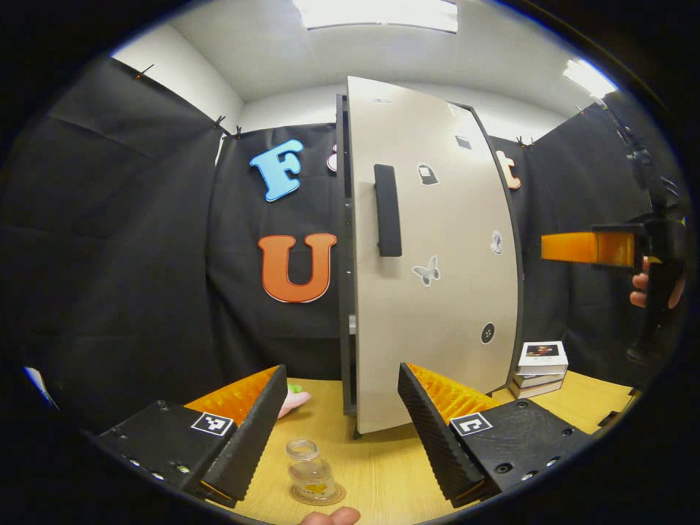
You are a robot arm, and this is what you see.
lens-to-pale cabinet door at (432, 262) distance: 34.8 cm
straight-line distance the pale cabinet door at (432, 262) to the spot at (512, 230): 24.7 cm
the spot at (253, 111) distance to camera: 144.9 cm
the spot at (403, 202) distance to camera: 34.6 cm
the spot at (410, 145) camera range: 36.6 cm
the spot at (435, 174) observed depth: 37.0 cm
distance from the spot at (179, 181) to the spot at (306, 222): 56.1 cm
